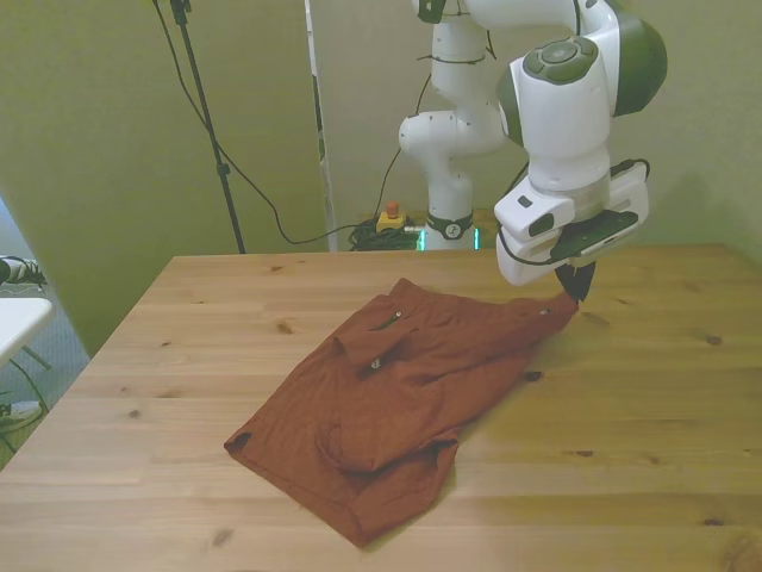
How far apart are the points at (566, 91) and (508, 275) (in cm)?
22.1
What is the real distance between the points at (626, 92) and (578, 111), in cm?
11.4
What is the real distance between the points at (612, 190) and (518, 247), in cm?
13.0
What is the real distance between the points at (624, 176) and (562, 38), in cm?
18.9
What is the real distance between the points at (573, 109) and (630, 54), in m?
0.123
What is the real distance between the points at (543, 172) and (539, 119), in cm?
6.4
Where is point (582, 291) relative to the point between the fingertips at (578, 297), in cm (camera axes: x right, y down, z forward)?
-0.2, -0.9, -2.0
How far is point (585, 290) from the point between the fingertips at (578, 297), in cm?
2.4
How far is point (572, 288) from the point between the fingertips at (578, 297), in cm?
4.0
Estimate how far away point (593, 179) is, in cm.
49.3
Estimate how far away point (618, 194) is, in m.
0.552
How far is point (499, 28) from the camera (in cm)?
67.5
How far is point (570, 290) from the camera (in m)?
0.641
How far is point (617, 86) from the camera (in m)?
0.506
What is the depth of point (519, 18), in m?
0.649
